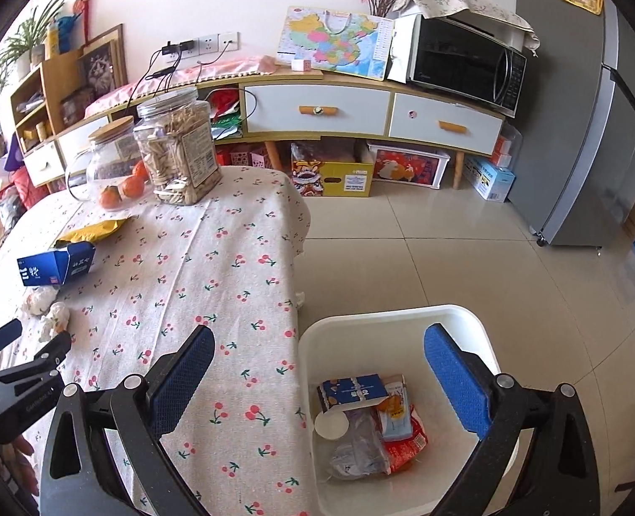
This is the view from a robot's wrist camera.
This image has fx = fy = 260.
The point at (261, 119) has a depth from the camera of 75.5 centimeters.
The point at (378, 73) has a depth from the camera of 75.4 centimeters.
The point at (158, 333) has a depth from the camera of 19.2 centimeters.
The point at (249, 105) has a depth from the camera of 71.4 centimeters.
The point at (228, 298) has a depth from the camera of 22.8 centimeters.
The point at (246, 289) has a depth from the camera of 23.8 centimeters.
